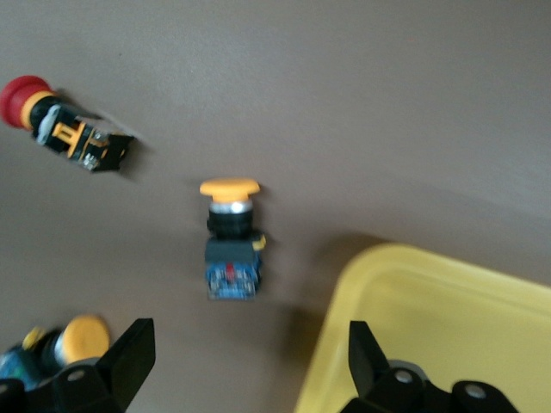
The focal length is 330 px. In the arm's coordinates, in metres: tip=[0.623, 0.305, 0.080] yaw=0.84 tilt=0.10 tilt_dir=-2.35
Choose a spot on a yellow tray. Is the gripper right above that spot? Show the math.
Yellow tray: pixel (467, 322)
Going straight down, the gripper lands at: (273, 275)
Error right in the picture ≈ 0.140 m
Error up in the picture ≈ -0.032 m
Picture right, in the arm's axes = (cos(yaw), sin(yaw)) = (cos(0.84), sin(0.84)) = (0.667, 0.745)
Picture up, in the arm's axes = (-sin(yaw), cos(yaw)) = (-0.745, 0.667)
Move = error right * picture right + error up * picture up = 0.140 * (0.667, 0.745) + (-0.032) * (-0.745, 0.667) = (0.117, 0.083) m
New position = tip + move = (0.623, 0.305) + (0.117, 0.083) = (0.740, 0.388) m
Length of the move = sqrt(0.117^2 + 0.083^2) = 0.143 m
Lined up (within 0.02 m)? 0.143 >= 0.02, so no
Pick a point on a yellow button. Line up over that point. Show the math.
Yellow button: pixel (84, 339)
Going straight down, the gripper lands at: (273, 275)
Error right in the picture ≈ -0.137 m
Error up in the picture ≈ -0.044 m
Picture right, in the arm's axes = (cos(yaw), sin(yaw)) = (cos(0.84), sin(0.84)) = (0.667, 0.745)
Picture up, in the arm's axes = (-sin(yaw), cos(yaw)) = (-0.745, 0.667)
Move = error right * picture right + error up * picture up = -0.137 * (0.667, 0.745) + (-0.044) * (-0.745, 0.667) = (-0.059, -0.131) m
New position = tip + move = (0.623, 0.305) + (-0.059, -0.131) = (0.564, 0.174) m
Length of the move = sqrt((-0.059)^2 + (-0.131)^2) = 0.144 m
Lined up already (within 0.02 m)? 0.144 >= 0.02, so no
